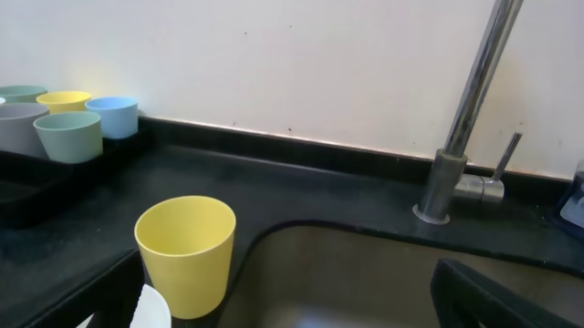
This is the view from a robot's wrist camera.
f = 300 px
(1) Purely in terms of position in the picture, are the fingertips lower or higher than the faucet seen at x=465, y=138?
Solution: lower
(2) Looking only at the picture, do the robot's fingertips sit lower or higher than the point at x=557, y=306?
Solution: higher
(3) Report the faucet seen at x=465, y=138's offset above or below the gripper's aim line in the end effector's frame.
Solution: down 65 millimeters
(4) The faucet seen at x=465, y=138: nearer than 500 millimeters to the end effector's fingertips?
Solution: yes
